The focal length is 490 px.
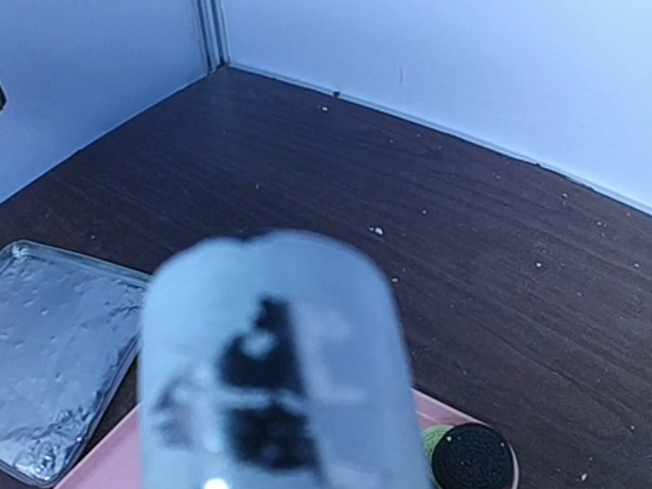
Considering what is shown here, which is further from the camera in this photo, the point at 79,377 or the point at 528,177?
the point at 528,177

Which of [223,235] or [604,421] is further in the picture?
[223,235]

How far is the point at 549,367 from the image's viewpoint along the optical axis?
307 millimetres

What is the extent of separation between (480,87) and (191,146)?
0.32 meters

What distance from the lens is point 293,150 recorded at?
0.50 meters

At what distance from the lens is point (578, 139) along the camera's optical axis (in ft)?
1.47

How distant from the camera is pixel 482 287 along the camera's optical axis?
1.182ft

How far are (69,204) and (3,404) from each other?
22.8 cm

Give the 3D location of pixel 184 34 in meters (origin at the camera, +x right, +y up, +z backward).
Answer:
(-0.205, 0.305, -0.641)

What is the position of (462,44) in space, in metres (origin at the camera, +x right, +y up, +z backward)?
(0.146, 0.208, -0.467)

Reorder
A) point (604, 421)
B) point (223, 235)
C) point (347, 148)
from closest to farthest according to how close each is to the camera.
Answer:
point (604, 421)
point (223, 235)
point (347, 148)

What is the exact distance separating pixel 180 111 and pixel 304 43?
185 millimetres

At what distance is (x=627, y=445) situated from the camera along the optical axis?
0.848ft

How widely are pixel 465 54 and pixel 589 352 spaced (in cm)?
32.6

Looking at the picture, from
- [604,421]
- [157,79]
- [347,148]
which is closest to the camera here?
[604,421]

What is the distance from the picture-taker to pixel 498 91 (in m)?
0.48

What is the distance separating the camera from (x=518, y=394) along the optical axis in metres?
0.29

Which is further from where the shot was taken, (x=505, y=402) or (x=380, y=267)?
(x=380, y=267)

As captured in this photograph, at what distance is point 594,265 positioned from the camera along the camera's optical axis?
1.212 feet

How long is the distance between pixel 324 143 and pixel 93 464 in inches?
14.81

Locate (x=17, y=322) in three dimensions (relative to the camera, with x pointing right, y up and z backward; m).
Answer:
(-0.251, -0.068, -0.338)

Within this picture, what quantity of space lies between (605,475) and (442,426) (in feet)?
0.38

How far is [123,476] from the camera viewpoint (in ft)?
0.84
